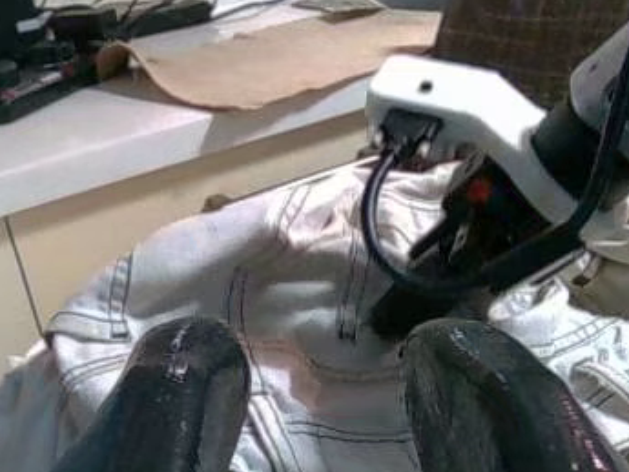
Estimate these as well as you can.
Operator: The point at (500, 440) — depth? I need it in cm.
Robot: about 7.1 cm
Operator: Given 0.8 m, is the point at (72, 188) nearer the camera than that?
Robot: yep
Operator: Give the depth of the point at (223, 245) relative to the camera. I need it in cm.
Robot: about 33.5 cm
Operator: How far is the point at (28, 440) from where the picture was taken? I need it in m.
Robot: about 0.286 m
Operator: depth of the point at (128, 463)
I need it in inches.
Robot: about 2.5 in
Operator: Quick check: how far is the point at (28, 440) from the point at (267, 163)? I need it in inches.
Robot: about 18.8 in
